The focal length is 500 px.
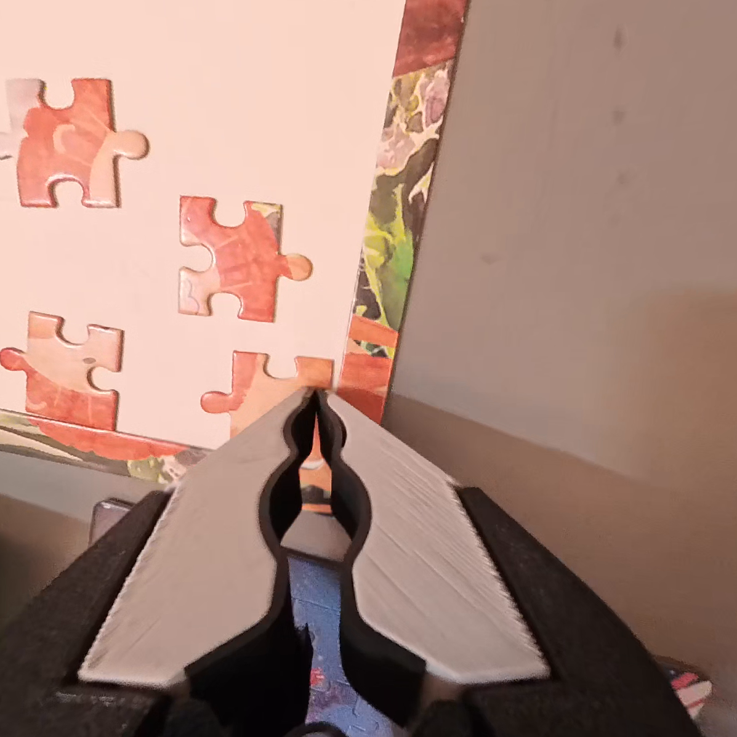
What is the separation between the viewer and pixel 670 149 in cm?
14.9

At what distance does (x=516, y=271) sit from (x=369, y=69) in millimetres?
68

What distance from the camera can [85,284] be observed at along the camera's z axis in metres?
0.156

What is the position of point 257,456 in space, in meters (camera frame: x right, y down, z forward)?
(-0.024, 0.019, 0.101)

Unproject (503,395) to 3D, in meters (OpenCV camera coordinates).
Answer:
(0.040, 0.010, 0.156)

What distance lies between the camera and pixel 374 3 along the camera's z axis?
5.78 inches

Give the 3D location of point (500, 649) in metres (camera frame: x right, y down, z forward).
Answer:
(0.018, 0.038, 0.064)

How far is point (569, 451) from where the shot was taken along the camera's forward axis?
15.7 centimetres

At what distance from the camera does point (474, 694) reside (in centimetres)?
5.8

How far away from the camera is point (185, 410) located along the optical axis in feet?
0.520

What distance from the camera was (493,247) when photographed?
0.153 m

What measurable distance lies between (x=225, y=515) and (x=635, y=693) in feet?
0.216

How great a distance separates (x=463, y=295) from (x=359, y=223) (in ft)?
0.121

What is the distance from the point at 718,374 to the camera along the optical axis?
6.07 inches

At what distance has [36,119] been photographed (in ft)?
0.495
